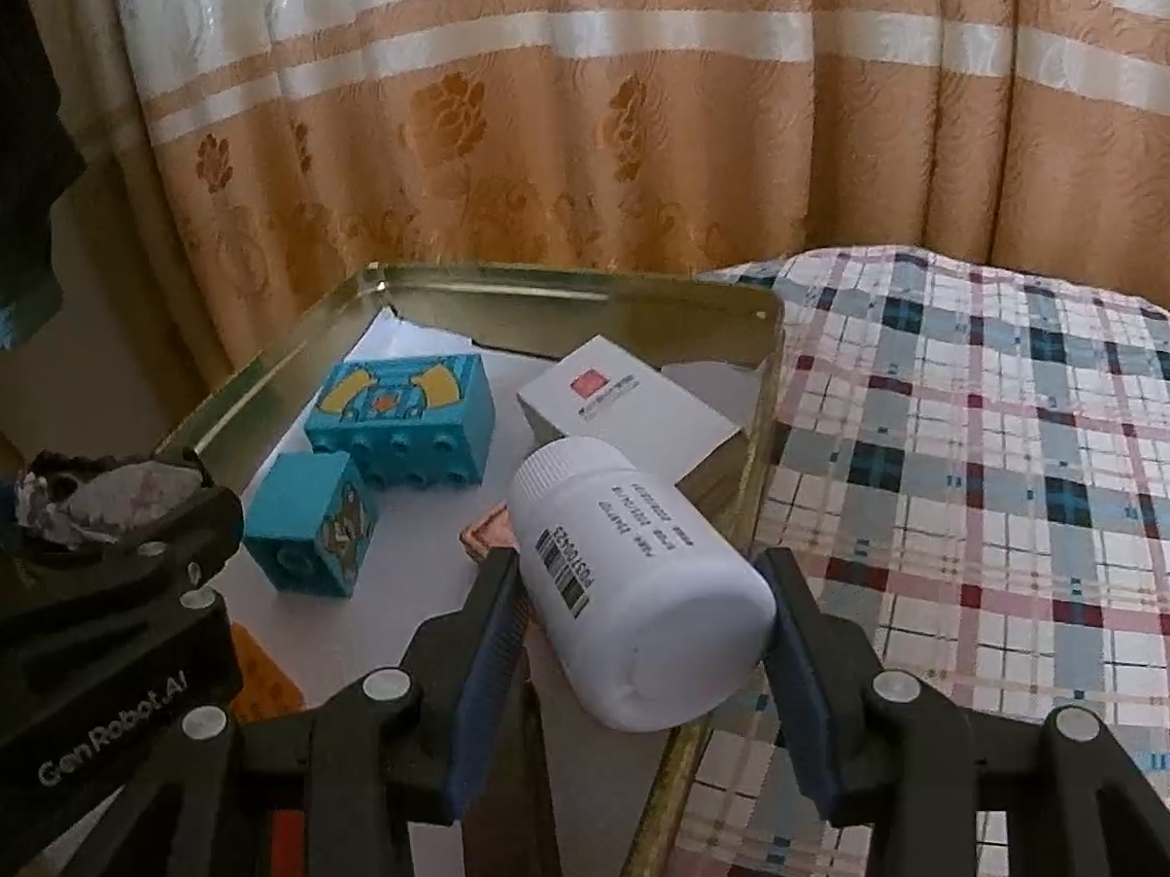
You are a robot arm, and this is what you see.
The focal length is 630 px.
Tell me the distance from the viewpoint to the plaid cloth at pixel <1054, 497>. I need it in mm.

approx. 207 mm

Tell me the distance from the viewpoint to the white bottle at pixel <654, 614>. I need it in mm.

approx. 86 mm

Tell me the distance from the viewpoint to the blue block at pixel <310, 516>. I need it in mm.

approx. 173 mm

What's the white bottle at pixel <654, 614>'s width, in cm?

approx. 3.2 cm

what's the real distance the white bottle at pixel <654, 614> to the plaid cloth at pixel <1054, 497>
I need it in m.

approx. 0.202 m

